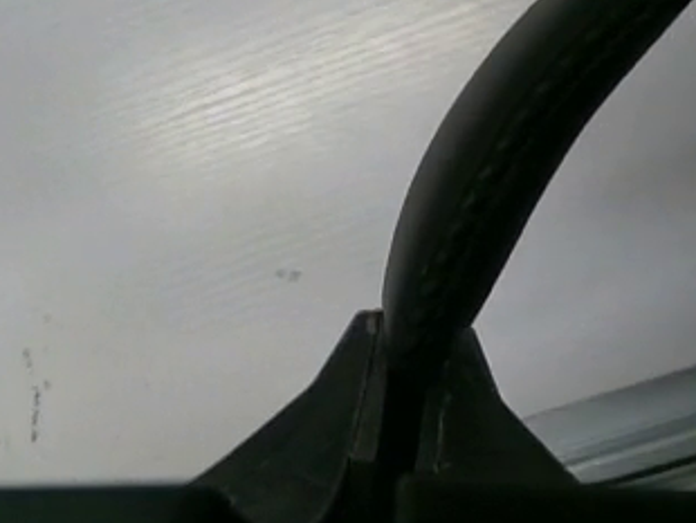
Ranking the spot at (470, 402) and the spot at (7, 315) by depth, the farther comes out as the spot at (7, 315).
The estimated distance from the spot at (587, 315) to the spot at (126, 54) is 19.6 cm.
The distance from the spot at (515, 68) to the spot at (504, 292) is 22.8 cm.
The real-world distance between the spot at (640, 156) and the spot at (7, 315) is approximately 25.7 cm.
